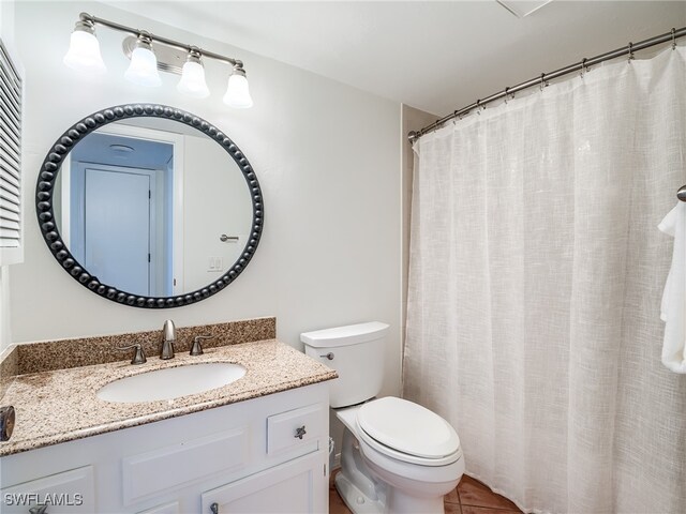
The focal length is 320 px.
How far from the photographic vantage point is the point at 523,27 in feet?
4.57

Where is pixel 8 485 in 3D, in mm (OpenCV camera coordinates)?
(-759, 518, 725)

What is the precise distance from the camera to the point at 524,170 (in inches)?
58.2

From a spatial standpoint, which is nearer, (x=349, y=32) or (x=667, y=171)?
(x=667, y=171)

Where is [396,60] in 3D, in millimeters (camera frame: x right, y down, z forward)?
(269, -997, 1622)

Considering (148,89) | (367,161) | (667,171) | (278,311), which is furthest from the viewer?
(367,161)

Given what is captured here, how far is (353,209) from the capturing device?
6.22ft

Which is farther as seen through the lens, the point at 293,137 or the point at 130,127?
the point at 293,137

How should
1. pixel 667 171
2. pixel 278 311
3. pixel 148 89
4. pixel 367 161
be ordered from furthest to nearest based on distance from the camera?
pixel 367 161 > pixel 278 311 > pixel 148 89 > pixel 667 171

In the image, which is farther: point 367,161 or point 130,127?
point 367,161

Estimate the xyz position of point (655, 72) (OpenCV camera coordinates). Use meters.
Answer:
(1.12, -0.66, 1.14)

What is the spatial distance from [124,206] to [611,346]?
6.49 ft

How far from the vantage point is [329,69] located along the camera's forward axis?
1703 millimetres

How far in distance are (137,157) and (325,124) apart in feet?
3.09

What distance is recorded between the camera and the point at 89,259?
1.22 m

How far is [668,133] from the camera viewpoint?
110 cm

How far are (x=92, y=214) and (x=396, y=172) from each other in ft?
5.27

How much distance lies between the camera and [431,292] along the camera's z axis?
194 centimetres

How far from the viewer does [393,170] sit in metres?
2.07

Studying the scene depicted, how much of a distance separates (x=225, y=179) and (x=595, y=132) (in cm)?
155

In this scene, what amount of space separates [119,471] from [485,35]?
208cm

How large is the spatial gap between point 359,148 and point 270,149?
22.4 inches

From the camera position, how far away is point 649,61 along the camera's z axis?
1154mm
